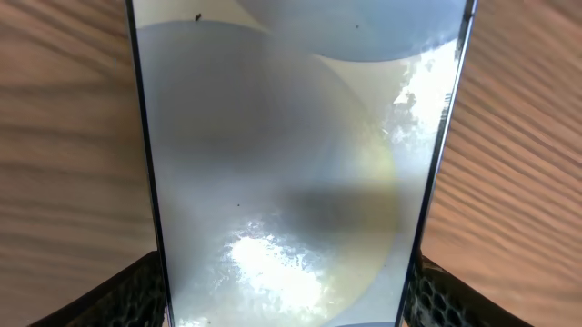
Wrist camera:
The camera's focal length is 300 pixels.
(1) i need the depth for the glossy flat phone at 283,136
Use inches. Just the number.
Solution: 2.7
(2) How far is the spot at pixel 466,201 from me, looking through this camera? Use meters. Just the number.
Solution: 0.119
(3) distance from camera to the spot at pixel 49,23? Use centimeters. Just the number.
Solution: 8.2
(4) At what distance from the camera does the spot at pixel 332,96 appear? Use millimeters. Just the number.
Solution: 66
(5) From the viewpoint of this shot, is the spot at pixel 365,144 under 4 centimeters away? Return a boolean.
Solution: false
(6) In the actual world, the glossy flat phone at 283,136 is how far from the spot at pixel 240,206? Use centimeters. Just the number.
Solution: 2.0
